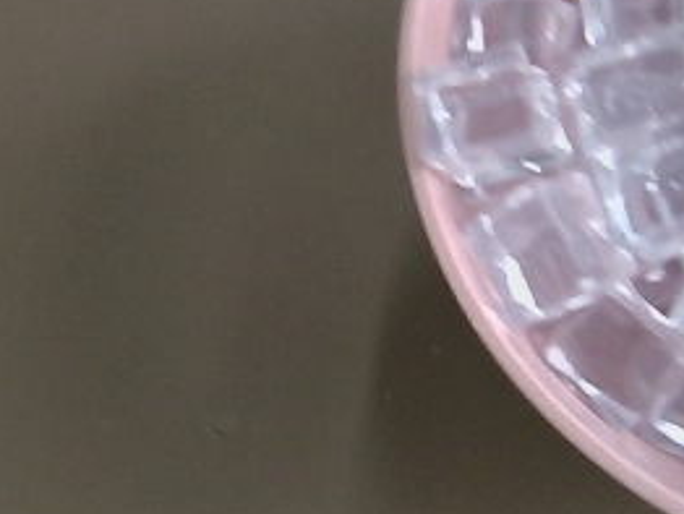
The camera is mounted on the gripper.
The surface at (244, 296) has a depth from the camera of 14 in.
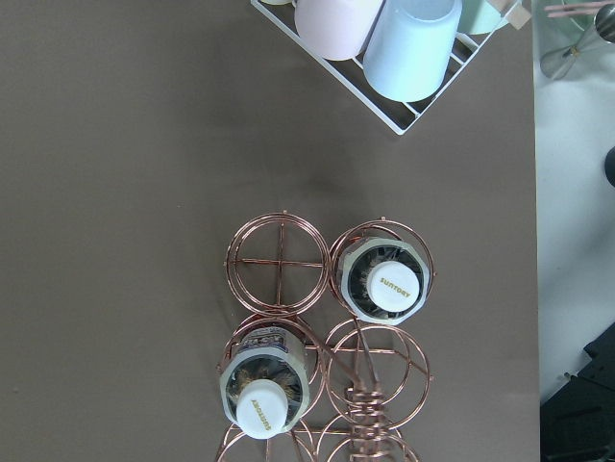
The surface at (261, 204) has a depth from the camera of 19 in.
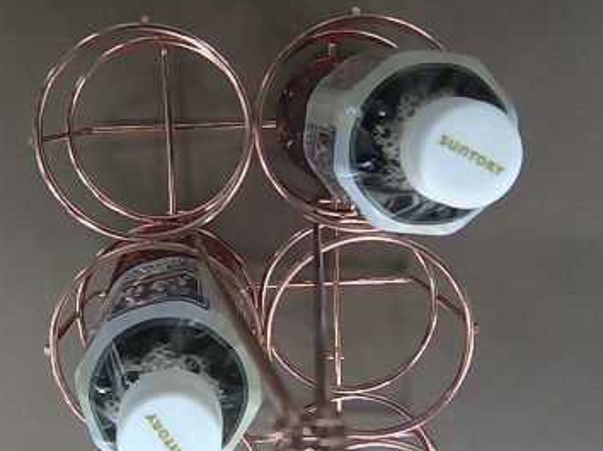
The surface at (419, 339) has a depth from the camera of 18 in.
